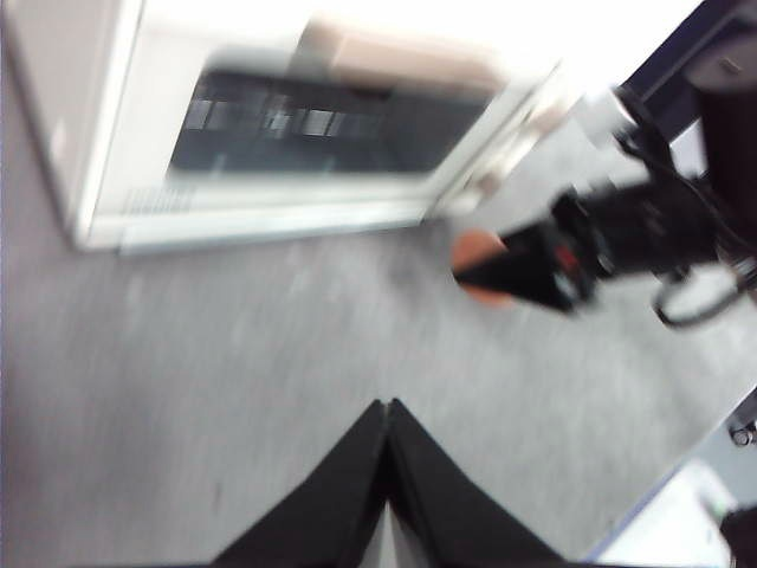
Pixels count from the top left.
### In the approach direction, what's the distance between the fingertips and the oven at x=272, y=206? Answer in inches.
Roughly 10.9 inches.

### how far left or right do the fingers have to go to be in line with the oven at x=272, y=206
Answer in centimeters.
It's 8.4 centimeters left.

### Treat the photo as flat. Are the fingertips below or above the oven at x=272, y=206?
In the photo, the fingertips are below the oven at x=272, y=206.

